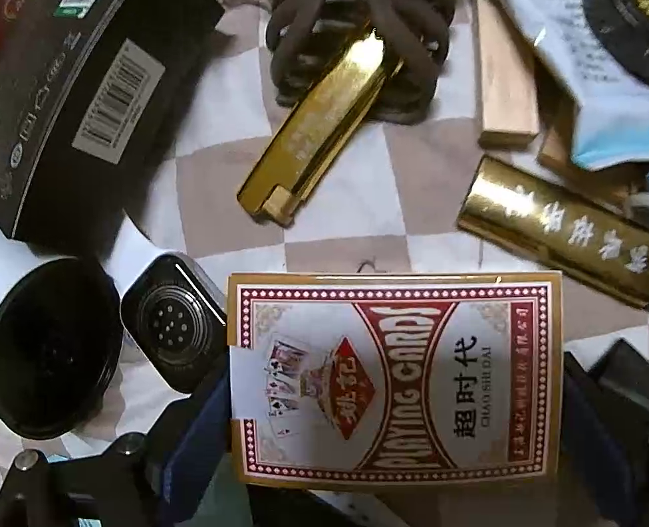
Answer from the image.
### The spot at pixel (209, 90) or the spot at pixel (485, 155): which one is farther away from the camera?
The spot at pixel (209, 90)

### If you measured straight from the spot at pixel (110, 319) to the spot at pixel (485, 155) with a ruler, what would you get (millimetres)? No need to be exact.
136mm

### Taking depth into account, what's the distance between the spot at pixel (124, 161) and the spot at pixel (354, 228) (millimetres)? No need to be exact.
77mm

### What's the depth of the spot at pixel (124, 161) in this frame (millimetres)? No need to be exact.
116mm

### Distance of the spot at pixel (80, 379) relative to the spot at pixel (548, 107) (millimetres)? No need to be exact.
187mm

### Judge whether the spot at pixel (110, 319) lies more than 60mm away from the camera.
Yes

